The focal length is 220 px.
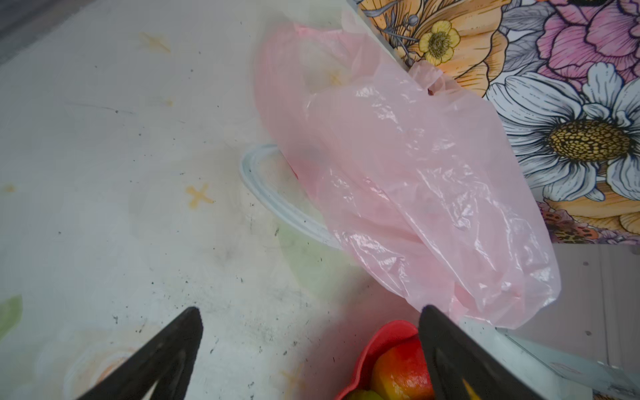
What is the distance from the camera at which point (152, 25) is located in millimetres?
205

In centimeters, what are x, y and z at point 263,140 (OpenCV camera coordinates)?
(-5.1, -5.2, 23.9)

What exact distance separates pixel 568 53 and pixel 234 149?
0.45 m

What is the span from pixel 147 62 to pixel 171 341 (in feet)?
0.73

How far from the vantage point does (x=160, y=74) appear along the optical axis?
0.663 ft

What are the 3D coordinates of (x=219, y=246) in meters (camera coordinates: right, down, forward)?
(-0.083, 0.045, 0.204)

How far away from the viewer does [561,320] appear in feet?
1.09

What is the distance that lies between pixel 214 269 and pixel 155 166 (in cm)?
9.7

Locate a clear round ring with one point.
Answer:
(263,193)

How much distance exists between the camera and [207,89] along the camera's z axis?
22.0 cm

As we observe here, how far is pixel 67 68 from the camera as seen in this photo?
0.567ft

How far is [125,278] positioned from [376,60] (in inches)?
11.25

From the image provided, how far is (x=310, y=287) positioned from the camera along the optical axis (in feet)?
0.78

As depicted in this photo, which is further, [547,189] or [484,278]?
[547,189]

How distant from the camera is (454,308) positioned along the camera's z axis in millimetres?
243

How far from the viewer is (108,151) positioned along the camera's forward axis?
0.580ft

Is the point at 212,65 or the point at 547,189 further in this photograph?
the point at 547,189

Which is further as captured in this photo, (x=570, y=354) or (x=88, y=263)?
(x=570, y=354)
